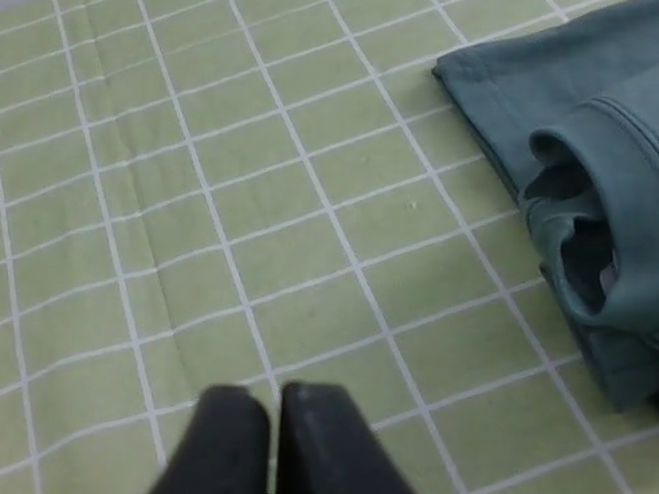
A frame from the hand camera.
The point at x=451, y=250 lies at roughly 491 mm from the camera.
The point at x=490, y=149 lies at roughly 519 mm from the camera.
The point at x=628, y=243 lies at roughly 396 mm from the camera.
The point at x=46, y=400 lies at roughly 474 mm from the camera.
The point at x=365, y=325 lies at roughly 470 mm from the camera.
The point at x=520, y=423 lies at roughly 427 mm from the camera.
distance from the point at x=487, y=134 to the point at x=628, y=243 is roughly 137 mm
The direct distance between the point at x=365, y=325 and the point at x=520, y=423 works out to 74 mm.
